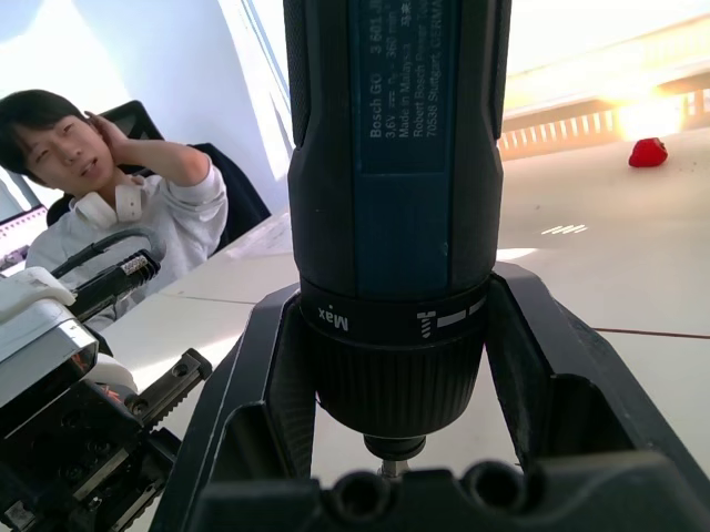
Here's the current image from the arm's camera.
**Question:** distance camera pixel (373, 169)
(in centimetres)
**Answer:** Maybe 6.4 centimetres.

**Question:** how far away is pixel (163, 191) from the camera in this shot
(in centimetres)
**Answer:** I'd estimate 93.4 centimetres.

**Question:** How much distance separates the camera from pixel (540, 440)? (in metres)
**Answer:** Approximately 0.065 metres.

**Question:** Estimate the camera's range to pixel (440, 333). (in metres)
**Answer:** Close to 0.074 metres.

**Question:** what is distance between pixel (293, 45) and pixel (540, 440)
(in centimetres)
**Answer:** Looks like 7.1 centimetres.

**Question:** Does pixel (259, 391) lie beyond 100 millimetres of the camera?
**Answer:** no

